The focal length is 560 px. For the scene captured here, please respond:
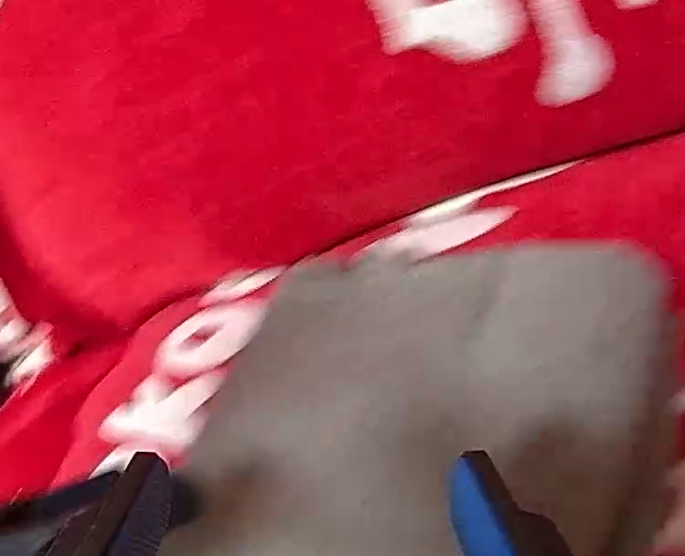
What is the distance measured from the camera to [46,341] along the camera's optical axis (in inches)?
27.38

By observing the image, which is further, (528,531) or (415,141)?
(415,141)

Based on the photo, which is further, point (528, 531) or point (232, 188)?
point (232, 188)

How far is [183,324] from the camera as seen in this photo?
0.493 metres

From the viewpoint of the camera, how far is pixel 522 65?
22.7cm

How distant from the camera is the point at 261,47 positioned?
269mm

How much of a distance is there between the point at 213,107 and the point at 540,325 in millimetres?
219

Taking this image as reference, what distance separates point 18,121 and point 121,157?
0.414 feet

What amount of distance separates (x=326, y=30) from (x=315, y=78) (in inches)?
1.11

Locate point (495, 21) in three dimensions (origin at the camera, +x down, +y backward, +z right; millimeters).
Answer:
(-109, -215, 65)

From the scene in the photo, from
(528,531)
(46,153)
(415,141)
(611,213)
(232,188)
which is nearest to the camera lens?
(528,531)

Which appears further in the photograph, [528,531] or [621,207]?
[621,207]

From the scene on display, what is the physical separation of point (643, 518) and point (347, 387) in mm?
127

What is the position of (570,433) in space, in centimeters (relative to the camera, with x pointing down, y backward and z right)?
(4.7, -16.1, 7.2)

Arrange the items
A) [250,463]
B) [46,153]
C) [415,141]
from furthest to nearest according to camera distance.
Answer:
[46,153], [415,141], [250,463]

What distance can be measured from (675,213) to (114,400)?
0.477 meters

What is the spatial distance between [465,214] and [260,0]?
0.549 feet

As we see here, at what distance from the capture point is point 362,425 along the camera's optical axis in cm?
20.8

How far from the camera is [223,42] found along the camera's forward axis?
0.904 ft

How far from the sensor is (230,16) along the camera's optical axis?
0.866 feet

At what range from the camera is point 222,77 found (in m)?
0.292

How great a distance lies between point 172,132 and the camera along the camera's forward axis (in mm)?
334

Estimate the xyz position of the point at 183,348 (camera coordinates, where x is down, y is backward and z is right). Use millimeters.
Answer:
(59, -461, -134)
